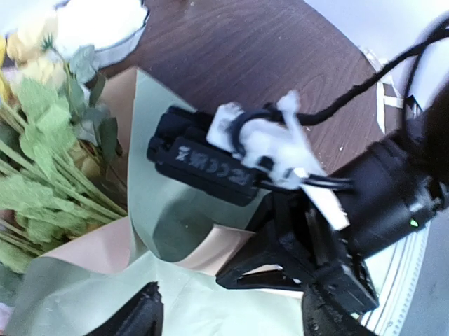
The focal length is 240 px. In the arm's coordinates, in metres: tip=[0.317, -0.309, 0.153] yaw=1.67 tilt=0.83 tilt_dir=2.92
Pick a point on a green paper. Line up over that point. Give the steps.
Green paper: pixel (175, 295)
Going straight down, the gripper lands at: (190, 276)
Error right in the image ≈ -0.013 m
Error up in the image ≈ -0.018 m
Image right, in the arm's axes = (cos(yaw), sin(yaw)) = (cos(1.67), sin(1.67)) = (-0.099, 0.995)
Image up, in the arm's axes = (-sin(yaw), cos(yaw)) = (-0.995, -0.099)
Move = error right × image right + error up × image up = -0.013 × (-0.099, 0.995) + (-0.018) × (-0.995, -0.099) = (0.019, -0.011) m
New position = tip + move = (0.317, -0.309) + (0.019, -0.011) = (0.336, -0.320) m
Length of the move = √(0.019² + (-0.011)²) = 0.022 m
Lined up already (within 0.02 m)? 0.022 ≥ 0.02, so no
